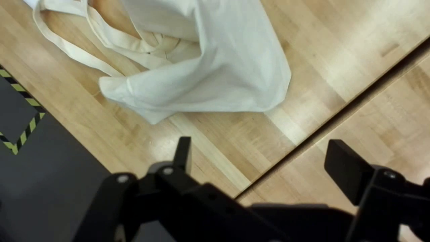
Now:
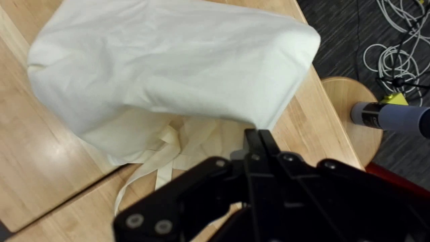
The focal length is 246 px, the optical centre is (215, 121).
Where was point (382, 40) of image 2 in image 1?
out of view
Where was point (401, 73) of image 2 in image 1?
out of view
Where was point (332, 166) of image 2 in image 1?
on the gripper
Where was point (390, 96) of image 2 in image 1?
out of view
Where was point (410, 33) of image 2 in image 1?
out of view
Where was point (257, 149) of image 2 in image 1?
on the gripper
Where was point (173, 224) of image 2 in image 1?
on the gripper
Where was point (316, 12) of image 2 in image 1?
out of view
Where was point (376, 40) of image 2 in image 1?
out of view
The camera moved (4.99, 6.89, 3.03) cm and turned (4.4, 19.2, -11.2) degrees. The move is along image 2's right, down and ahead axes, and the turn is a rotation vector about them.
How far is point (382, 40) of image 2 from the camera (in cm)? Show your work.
Match in image 1: out of view, so can't triangulate
Depth by eye ≈ 140.9 cm
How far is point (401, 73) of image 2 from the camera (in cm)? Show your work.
Match in image 1: out of view, so can't triangulate
Depth by eye ≈ 144.1 cm
